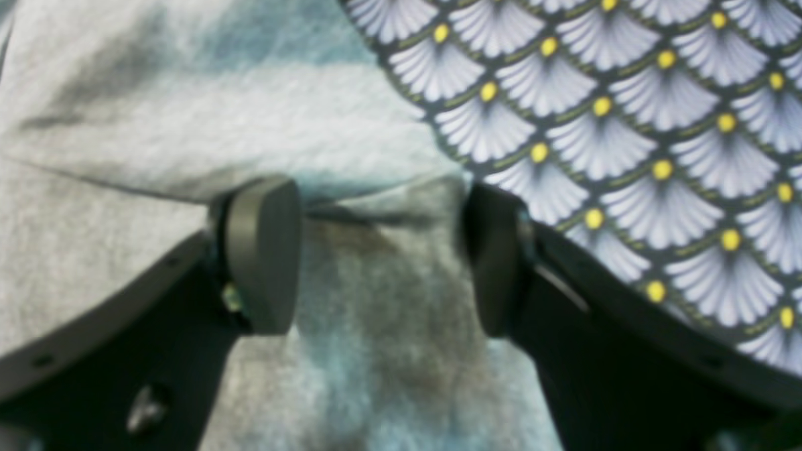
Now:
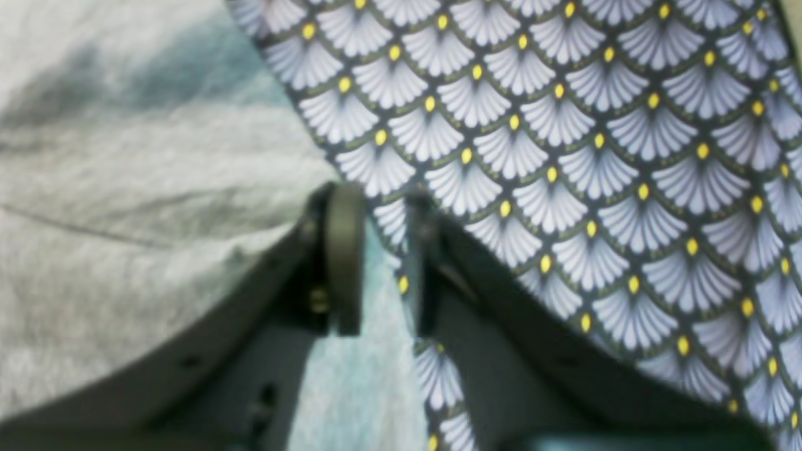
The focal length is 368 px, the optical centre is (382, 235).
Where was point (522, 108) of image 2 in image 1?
[674, 41]
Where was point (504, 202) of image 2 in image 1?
[659, 160]
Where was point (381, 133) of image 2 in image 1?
[488, 87]
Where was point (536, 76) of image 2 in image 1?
[686, 3]
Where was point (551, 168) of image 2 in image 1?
[722, 115]
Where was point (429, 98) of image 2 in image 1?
[547, 40]
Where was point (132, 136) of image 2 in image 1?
[204, 103]
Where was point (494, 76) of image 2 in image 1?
[631, 6]
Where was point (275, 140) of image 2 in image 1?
[360, 99]
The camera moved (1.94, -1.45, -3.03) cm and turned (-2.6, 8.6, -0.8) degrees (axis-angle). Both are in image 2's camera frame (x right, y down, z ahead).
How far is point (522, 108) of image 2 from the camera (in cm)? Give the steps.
In image 1: (674, 41)
Lens distortion: small
Corrected for the turn = (674, 41) rotated by (2.6, -8.6, 0.8) degrees = (601, 43)
Shift in x = 601 - 522 = 79 px
Pixels from centre = 601 - 382 = 219 px
Depth = (focal length * move right - pixels from centre * move ahead) / shift = (368 * 1.94 - 219 * (-3.03)) / 79 = (713.92 - (-663.57)) / 79 = 1377.49 / 79 = 17.4 cm
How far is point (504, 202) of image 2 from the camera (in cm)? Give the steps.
In image 1: (659, 160)
Lens distortion: small
Corrected for the turn = (659, 160) rotated by (2.6, -8.6, 0.8) degrees = (584, 153)
Shift in x = 584 - 504 = 80 px
Pixels from centre = 584 - 382 = 202 px
Depth = (focal length * move right - pixels from centre * move ahead) / shift = (368 * 1.94 - 202 * (-3.03)) / 80 = (713.92 - (-612.06)) / 80 = 1325.98 / 80 = 16.6 cm
